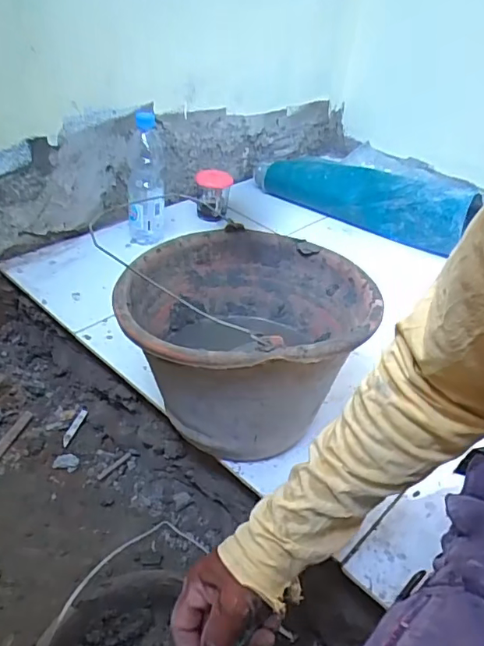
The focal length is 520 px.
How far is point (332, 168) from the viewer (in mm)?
1166

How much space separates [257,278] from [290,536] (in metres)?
0.360

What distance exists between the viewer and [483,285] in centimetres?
27.5

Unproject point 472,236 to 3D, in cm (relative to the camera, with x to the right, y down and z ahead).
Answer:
(11.9, -4.5, 26.6)

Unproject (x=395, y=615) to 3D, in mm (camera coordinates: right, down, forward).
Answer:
(84, 160, 281)

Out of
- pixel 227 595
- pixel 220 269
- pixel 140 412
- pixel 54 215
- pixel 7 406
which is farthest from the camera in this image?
pixel 54 215

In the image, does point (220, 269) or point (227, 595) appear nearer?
point (227, 595)

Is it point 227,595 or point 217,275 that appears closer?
point 227,595

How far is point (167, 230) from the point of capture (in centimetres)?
105.6

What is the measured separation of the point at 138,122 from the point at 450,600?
0.874 meters

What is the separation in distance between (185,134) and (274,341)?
804 mm

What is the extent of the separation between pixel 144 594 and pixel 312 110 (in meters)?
1.245

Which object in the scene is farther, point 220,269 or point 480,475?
point 220,269

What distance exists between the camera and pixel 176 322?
2.209 ft

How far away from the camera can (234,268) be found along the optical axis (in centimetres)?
68.8

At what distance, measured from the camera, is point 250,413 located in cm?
55.6

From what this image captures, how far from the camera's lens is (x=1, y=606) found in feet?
2.114

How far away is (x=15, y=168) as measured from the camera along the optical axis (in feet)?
2.855

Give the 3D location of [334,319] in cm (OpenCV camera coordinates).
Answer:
(12.1, -0.5, 67.1)

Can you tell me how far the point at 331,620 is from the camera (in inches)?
24.60

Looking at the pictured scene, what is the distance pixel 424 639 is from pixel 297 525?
0.177 meters

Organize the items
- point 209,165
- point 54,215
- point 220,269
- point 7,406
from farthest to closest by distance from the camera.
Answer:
point 209,165, point 54,215, point 7,406, point 220,269

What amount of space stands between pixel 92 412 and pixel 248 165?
0.791m
